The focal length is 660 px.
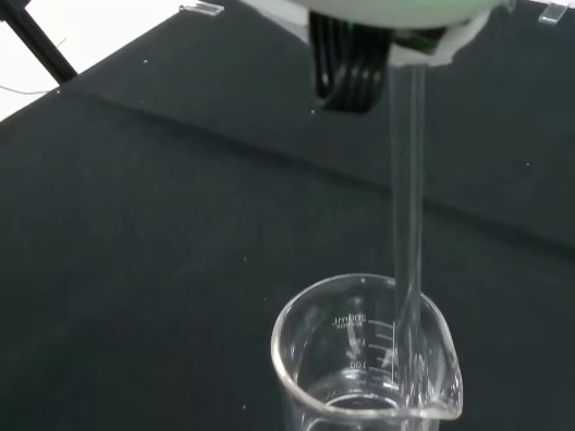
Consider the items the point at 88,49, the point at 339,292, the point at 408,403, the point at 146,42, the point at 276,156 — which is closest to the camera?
the point at 339,292

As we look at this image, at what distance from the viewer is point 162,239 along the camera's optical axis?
1.446 feet

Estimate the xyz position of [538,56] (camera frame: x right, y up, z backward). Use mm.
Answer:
(221, 141, -582)

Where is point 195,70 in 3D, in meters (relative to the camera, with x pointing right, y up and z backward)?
(-0.083, 0.132, -0.609)

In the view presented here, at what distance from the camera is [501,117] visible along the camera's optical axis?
1.692 feet

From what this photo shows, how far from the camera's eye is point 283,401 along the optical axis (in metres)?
0.258

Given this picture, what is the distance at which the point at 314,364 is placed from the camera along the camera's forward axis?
11.24 inches

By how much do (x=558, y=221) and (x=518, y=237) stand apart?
0.101 ft

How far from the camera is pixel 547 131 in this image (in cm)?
49.7

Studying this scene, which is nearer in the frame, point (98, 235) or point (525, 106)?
point (98, 235)

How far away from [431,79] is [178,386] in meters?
0.346

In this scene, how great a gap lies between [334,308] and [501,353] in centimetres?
12.6

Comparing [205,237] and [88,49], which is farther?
[88,49]

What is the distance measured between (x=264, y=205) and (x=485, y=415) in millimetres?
204

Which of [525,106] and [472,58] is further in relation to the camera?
[472,58]

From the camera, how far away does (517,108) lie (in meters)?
0.523

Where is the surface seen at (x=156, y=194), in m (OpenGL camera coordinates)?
(-0.093, 0.015, -0.478)

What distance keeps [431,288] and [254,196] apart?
0.145 meters

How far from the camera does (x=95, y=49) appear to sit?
236.4 centimetres

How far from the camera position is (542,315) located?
1.211 ft

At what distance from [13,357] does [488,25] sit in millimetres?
500

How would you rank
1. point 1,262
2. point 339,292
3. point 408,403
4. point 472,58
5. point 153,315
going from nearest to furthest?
1. point 339,292
2. point 408,403
3. point 153,315
4. point 1,262
5. point 472,58

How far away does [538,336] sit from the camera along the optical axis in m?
0.358
